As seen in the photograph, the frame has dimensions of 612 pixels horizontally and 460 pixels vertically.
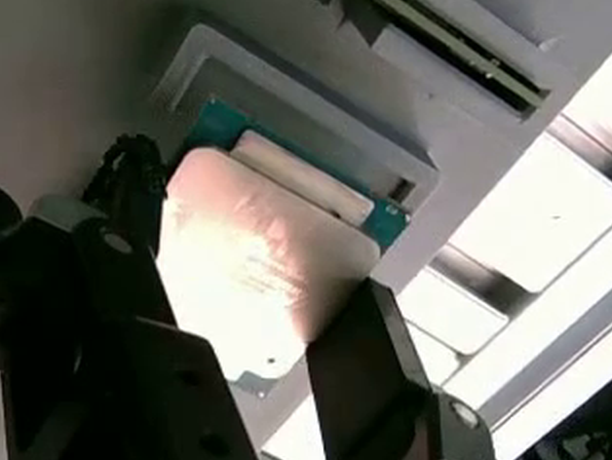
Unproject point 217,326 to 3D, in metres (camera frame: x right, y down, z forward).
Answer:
(-0.018, 0.019, 0.154)

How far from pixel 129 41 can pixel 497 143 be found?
7.9 cm

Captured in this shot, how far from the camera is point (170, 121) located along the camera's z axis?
15.8cm

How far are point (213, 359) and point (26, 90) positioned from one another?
8.8 cm

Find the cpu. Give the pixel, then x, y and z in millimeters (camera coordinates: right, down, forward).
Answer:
(258, 260), at (-9, 6, 148)

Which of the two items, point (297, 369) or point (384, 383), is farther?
point (297, 369)

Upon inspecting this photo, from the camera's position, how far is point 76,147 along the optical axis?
0.16m

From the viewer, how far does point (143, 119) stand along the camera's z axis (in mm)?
160

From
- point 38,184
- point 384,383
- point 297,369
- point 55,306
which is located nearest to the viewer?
point 55,306

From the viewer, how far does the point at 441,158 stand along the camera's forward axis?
0.17m

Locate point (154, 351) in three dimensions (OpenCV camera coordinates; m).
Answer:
(-0.018, 0.014, 0.090)

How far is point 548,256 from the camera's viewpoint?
0.20 meters

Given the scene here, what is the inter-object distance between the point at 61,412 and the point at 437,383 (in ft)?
0.44

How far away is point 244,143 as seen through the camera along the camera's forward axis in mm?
139

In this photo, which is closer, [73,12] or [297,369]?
[73,12]

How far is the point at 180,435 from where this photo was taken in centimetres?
7.8

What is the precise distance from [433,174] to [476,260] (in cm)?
4.1

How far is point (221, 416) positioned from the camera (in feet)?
0.28
